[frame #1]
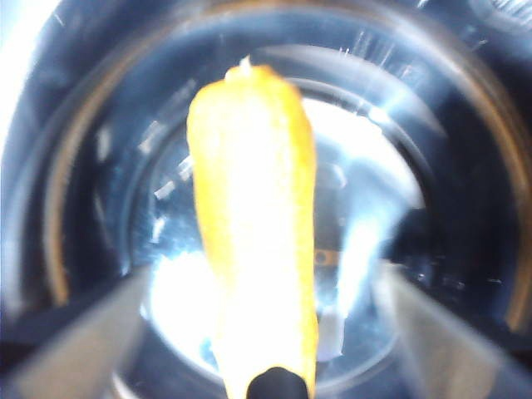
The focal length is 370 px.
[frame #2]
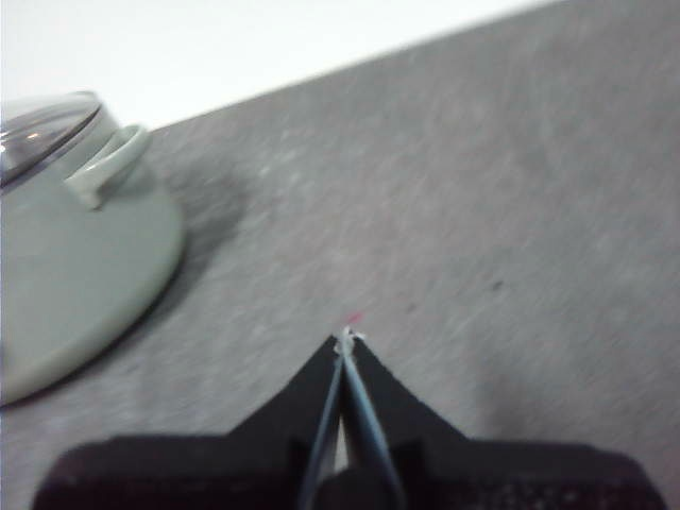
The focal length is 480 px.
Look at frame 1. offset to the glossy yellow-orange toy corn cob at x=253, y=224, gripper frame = left by 5 mm / up by 29 mm / back by 23 mm
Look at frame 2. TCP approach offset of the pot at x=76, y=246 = 172 mm
